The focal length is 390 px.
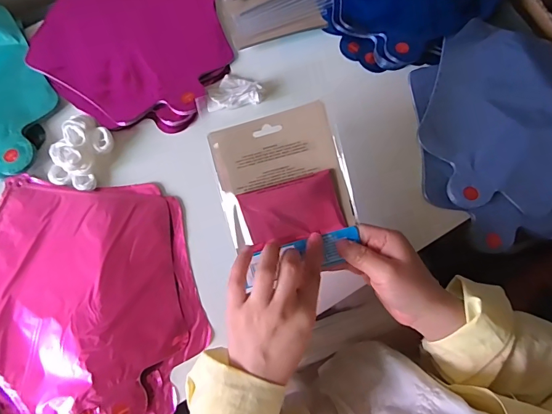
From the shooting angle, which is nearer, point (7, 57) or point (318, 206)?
point (318, 206)

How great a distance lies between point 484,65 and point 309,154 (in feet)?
0.889

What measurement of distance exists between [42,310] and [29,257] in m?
0.060

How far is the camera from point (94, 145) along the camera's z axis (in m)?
0.438

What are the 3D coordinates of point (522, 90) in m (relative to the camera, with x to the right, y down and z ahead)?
(0.293, -0.138, 0.456)

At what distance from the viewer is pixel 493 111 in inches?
17.79

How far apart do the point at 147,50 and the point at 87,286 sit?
10.85 inches

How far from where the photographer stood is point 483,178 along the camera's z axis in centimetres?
42.3

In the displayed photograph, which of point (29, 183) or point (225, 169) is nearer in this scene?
point (225, 169)

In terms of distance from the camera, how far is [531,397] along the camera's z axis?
326 mm

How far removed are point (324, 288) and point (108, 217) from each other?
0.800 ft

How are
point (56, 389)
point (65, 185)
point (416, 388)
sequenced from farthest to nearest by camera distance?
point (65, 185) > point (56, 389) > point (416, 388)

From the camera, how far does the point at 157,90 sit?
457 mm

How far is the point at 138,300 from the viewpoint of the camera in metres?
0.404

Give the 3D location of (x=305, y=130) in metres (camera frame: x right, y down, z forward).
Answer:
(0.027, -0.070, 0.357)

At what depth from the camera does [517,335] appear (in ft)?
1.099

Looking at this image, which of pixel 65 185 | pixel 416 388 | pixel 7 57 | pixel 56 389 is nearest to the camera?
pixel 416 388

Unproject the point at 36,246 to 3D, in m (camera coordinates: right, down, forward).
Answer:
(-0.254, 0.041, 0.424)

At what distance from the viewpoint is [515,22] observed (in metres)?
0.507

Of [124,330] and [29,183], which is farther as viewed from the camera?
[29,183]

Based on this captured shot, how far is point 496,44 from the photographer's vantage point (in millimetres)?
465

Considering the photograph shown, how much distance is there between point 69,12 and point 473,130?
0.510 m

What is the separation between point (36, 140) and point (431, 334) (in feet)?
1.553
